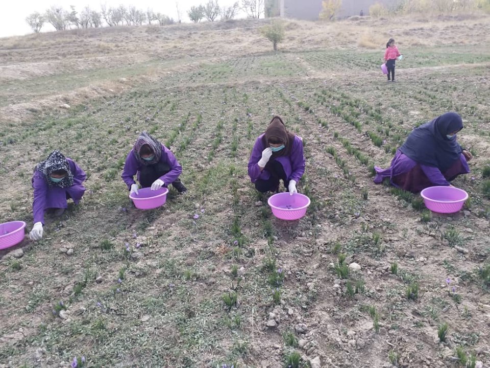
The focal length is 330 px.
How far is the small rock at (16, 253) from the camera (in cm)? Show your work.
Edge pixels: (6, 256), (23, 252)
Actual size ≈ 21.6 cm
Apparent size = sqrt((23 - 6)^2 + (256 - 252)^2) = 17 px
Distance from the camera = focal length * actual size / apparent size = 330 * 21.6 / 17 = 419.3 cm
